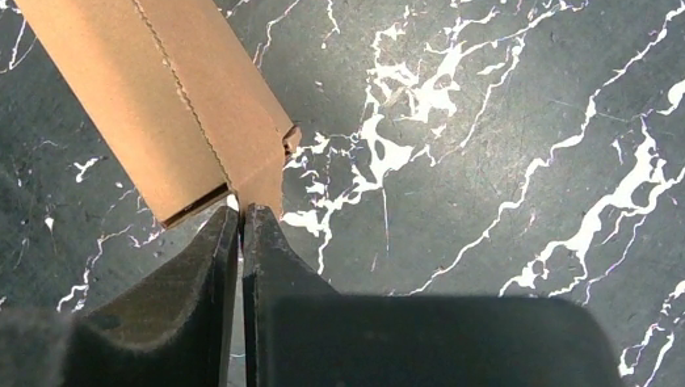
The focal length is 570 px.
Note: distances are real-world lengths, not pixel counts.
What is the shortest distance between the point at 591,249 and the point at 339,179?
0.124 metres

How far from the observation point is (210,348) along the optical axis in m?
0.098

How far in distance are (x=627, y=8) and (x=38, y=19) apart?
0.816ft

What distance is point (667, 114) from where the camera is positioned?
278 millimetres

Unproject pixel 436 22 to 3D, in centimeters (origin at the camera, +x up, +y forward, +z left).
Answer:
(7.9, 26.7, -4.3)

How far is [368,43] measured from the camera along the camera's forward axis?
0.877 ft

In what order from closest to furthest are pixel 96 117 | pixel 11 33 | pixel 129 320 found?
pixel 129 320, pixel 96 117, pixel 11 33

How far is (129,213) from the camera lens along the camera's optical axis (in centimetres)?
27.8

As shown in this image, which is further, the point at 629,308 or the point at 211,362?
the point at 629,308

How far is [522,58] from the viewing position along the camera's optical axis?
0.271m

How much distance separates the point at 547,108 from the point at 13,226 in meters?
0.271

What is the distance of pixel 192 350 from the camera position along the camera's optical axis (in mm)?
76

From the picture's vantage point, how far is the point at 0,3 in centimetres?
25.7

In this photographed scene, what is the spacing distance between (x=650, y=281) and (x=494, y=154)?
0.096 m

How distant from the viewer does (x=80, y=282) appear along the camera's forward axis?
28.3 centimetres

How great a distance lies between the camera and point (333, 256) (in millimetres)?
285

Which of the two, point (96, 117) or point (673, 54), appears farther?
point (673, 54)

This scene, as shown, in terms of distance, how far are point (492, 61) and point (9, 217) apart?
0.252 m

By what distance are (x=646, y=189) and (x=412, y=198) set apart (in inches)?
4.22

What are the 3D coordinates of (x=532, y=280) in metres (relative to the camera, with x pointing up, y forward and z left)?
(-0.041, 0.290, -0.089)

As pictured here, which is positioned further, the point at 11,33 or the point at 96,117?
the point at 11,33

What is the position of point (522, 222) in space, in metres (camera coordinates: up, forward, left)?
(-0.013, 0.285, -0.084)

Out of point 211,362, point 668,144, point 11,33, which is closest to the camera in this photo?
point 211,362
